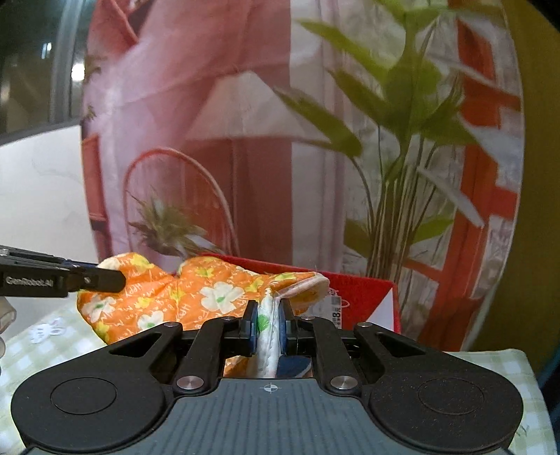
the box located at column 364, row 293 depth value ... 348 mm.
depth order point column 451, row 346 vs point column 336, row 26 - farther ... Point column 451, row 346.
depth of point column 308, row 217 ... 464 mm.
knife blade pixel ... Not in the image.
